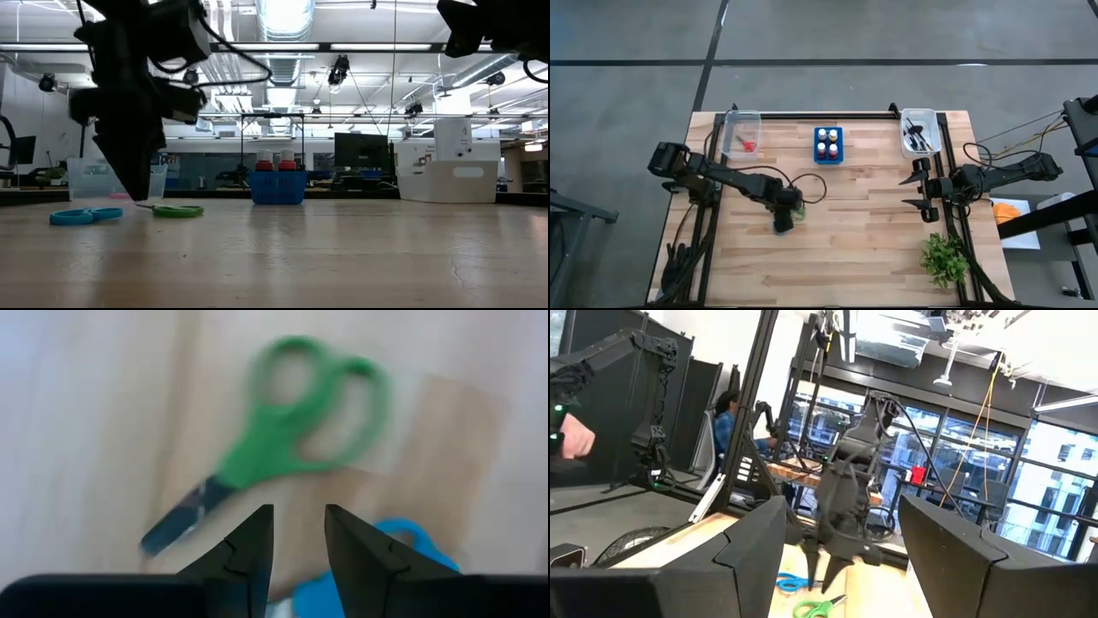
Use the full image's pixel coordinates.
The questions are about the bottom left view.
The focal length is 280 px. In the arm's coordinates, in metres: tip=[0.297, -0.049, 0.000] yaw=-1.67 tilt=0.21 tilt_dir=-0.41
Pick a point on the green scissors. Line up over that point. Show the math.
Green scissors: pixel (282, 450)
Where the gripper would land: (295, 503)
Gap right in the image ≈ -0.006 m
Gap up in the image ≈ 0.023 m
Image right, in the arm's axes = (cos(yaw), sin(yaw)) = (cos(-1.67), sin(-1.67)) = (-0.099, -0.995)
Image up, in the arm's axes = (-sin(yaw), cos(yaw)) = (0.995, -0.099)
Move = gap right * image right + gap up * image up = -0.006 * (-0.099, -0.995) + 0.023 * (0.995, -0.099) = (0.023, 0.004) m
New position = tip + move = (0.297, -0.049) + (0.023, 0.004) = (0.320, -0.045) m
Length of the move = sqrt(0.023^2 + 0.004^2) = 0.023 m
Lined up before moving (within 0.02 m)? 0.023 >= 0.02, so no
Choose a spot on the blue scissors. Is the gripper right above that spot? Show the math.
Blue scissors: pixel (420, 540)
Where the gripper would land: (295, 503)
Gap right in the image ≈ 0.056 m
Gap up in the image ≈ -0.017 m
Image right, in the arm's axes = (cos(yaw), sin(yaw)) = (cos(-1.67), sin(-1.67)) = (-0.099, -0.995)
Image up, in the arm's axes = (-sin(yaw), cos(yaw)) = (0.995, -0.099)
Move = gap right * image right + gap up * image up = 0.056 * (-0.099, -0.995) + (-0.017) * (0.995, -0.099) = (-0.022, -0.054) m
New position = tip + move = (0.297, -0.049) + (-0.022, -0.054) = (0.275, -0.103) m
Length of the move = sqrt((-0.022)^2 + (-0.054)^2) = 0.058 m
Lined up (within 0.02 m)? 0.058 >= 0.02, so no
